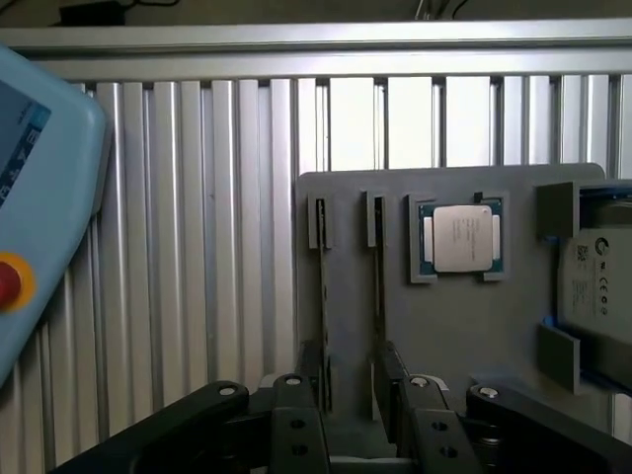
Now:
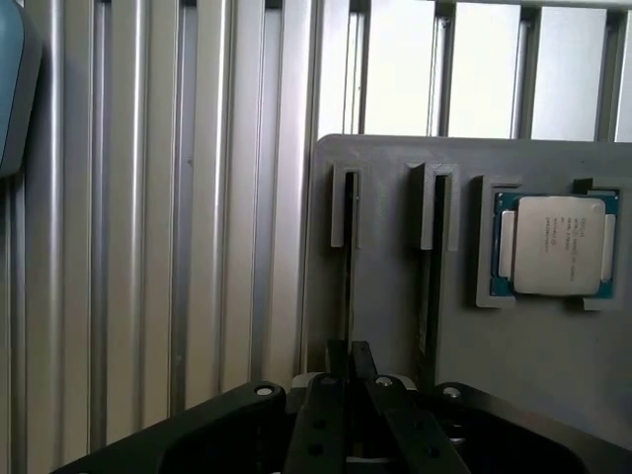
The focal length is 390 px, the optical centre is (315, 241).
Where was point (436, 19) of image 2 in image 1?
[376, 87]
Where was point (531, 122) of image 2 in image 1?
[445, 154]
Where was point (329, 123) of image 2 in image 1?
[306, 163]
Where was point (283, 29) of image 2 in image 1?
[271, 100]
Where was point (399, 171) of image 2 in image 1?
[354, 194]
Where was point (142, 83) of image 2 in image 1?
[176, 143]
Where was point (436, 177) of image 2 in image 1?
[375, 199]
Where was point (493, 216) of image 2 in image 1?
[418, 221]
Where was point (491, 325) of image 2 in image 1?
[425, 295]
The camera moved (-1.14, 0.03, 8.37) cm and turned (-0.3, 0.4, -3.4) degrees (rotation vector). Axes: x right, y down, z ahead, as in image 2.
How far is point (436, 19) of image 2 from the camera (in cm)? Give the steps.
Match in image 1: (376, 87)
Lens distortion: small
With the camera's turn undone = (376, 87) rotated by (0.3, -0.4, 3.4) degrees = (382, 89)
Disparity in y = 89 − 19 = 70 px
Pixels from centre = 89 − 241 = -152 px
Depth = (focal length × move down − pixels from centre × move ahead) ÷ disparity = (390 × 0.03 − (-152) × 8.37) ÷ 70 = (11.7 − (-1272.24)) ÷ 70 = 1283.94 ÷ 70 = 18.3 cm
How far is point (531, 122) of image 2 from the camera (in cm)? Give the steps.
Match in image 1: (445, 154)
Lens distortion: small
With the camera's turn undone = (445, 154) rotated by (0.3, -0.4, 3.4) degrees = (447, 160)
Disparity in x = 447 − 531 = -84 px
Pixels from centre = 447 − 315 = 132 px
Depth = (focal length × move right − pixels from centre × move ahead) ÷ disparity = (390 × (-1.14) − 132 × 8.37) ÷ (-84) = (-444.6 − 1104.84) ÷ (-84) = -1549.44 ÷ (-84) = 18.4 cm
